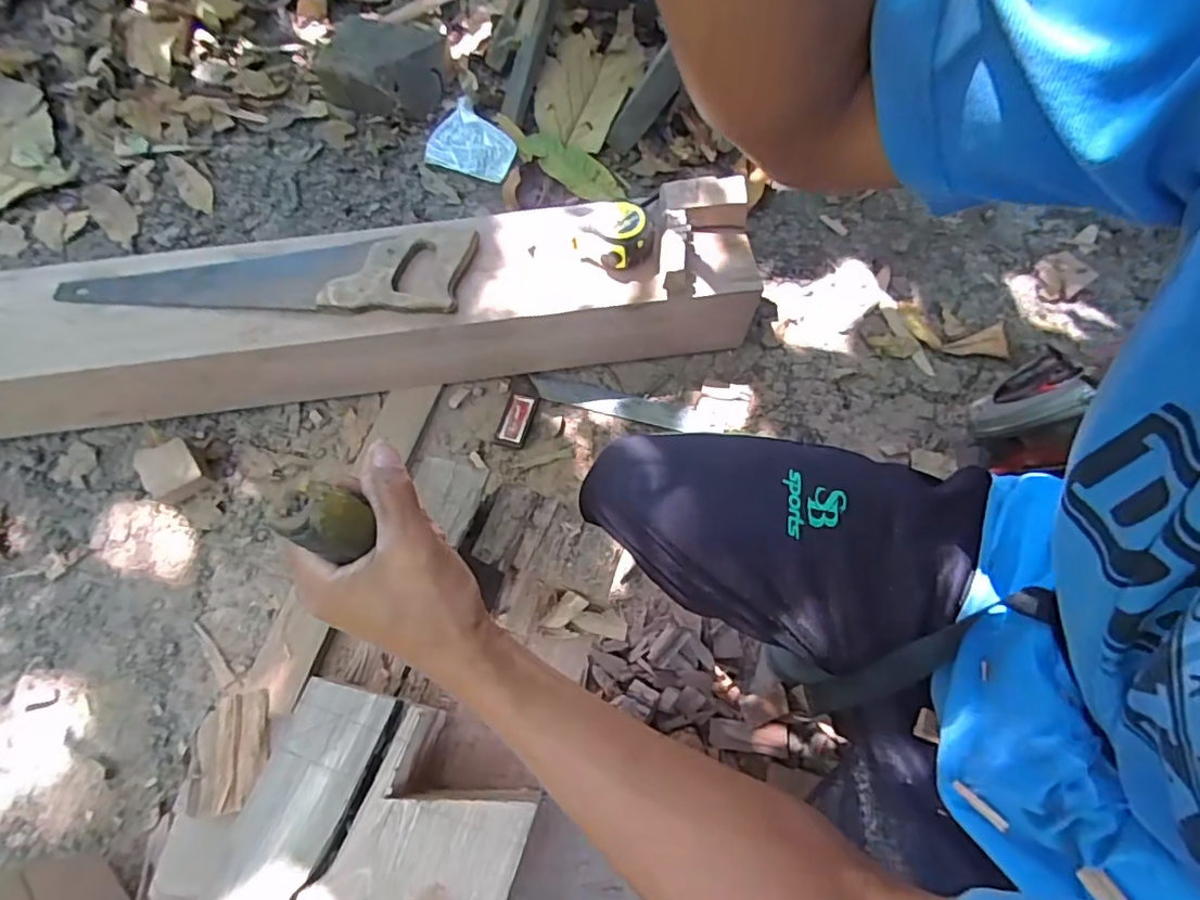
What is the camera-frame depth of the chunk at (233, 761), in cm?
51.9
